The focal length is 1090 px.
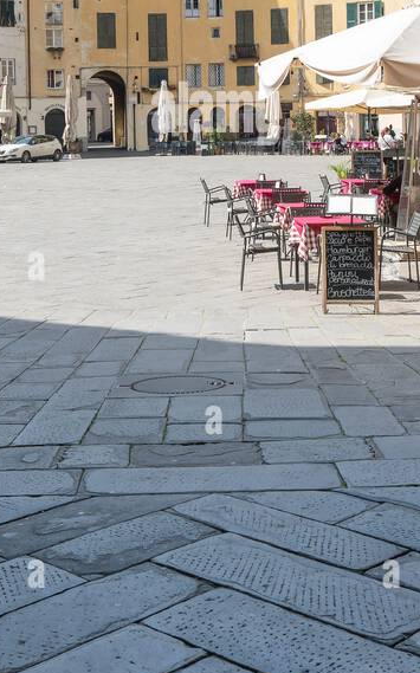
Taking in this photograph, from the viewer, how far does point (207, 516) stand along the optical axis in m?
4.52

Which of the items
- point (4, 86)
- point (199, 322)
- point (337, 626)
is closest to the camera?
point (337, 626)

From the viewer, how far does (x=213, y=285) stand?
10422mm

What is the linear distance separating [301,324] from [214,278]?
8.23ft

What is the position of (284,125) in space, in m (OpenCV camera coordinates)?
(3.25, -9.14, 46.70)

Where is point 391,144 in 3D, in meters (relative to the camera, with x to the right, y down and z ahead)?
(4.70, -4.96, 27.86)

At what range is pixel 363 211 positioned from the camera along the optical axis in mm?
9569

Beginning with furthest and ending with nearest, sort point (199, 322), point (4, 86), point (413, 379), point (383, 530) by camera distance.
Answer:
1. point (4, 86)
2. point (199, 322)
3. point (413, 379)
4. point (383, 530)

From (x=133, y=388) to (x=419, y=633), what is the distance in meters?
3.38

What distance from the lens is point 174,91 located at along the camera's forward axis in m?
49.1

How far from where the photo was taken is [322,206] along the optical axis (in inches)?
460

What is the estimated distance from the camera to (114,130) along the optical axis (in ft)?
177

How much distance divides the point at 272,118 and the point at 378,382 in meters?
40.9

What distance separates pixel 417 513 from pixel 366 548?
451 millimetres

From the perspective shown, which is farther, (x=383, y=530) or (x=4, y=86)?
(x=4, y=86)

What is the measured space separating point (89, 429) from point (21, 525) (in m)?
1.34

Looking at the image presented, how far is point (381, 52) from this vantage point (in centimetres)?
918

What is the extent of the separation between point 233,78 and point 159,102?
4978 millimetres

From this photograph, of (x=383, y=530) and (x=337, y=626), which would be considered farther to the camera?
(x=383, y=530)

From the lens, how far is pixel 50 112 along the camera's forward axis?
49.5m

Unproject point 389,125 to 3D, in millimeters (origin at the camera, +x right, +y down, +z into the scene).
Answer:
(6185, -7214, 36831)

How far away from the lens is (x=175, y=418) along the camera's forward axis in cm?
597
